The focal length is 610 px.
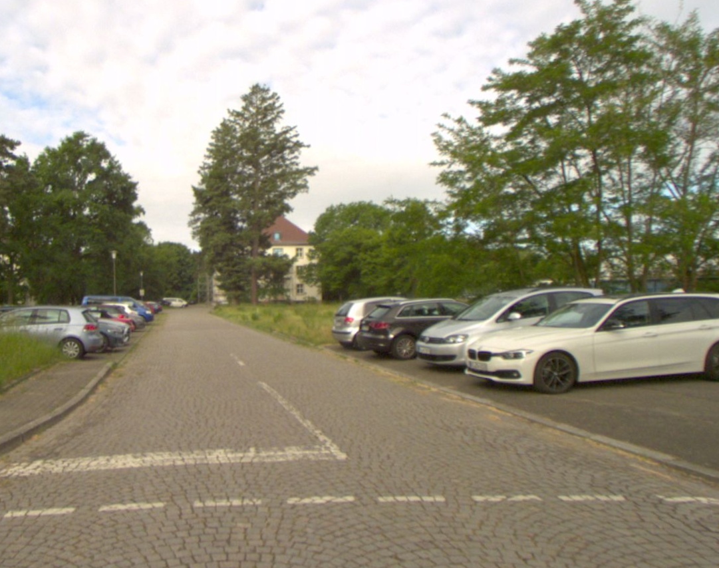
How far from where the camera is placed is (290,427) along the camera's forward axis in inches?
304

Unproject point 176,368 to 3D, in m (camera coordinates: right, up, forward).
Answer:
(-4.53, -2.06, 14.05)

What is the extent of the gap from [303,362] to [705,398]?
27.2 ft

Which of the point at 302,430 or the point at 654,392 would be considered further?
the point at 654,392

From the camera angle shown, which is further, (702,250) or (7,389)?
(702,250)

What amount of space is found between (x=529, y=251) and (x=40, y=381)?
620 inches

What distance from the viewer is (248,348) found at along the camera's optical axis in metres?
19.4

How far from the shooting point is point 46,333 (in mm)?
14214

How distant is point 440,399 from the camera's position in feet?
36.5

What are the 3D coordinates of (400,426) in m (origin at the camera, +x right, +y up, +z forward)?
(0.41, -1.85, 8.19)

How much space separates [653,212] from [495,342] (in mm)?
11234

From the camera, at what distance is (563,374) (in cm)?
1033

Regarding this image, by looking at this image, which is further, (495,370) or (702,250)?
(702,250)

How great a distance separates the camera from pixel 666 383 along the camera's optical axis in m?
10.9

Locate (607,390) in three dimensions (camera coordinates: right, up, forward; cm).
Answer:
(383, -178, 1135)

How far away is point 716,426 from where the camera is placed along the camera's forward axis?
8.56 metres

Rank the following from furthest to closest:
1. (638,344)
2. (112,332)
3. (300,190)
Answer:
(300,190) → (112,332) → (638,344)

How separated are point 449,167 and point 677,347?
10573mm

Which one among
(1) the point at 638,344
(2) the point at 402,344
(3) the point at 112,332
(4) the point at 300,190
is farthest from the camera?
(4) the point at 300,190

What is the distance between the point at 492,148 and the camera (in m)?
21.5

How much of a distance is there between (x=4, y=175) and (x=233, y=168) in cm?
2964

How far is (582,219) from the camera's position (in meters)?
22.0

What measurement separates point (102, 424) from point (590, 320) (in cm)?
870
